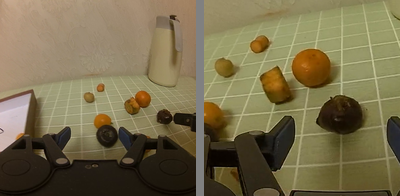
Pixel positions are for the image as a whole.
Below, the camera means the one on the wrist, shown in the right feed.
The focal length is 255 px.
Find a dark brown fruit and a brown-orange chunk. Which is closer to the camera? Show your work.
Dark brown fruit: pixel (340, 113), depth ~ 21.5 cm
Brown-orange chunk: pixel (275, 85), depth ~ 25.4 cm
Depths: 21.5 < 25.4
Answer: dark brown fruit
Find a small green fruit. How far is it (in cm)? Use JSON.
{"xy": [224, 67], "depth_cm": 32.3}
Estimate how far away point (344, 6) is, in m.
0.476
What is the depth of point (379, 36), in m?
0.346
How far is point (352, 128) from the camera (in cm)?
21.8
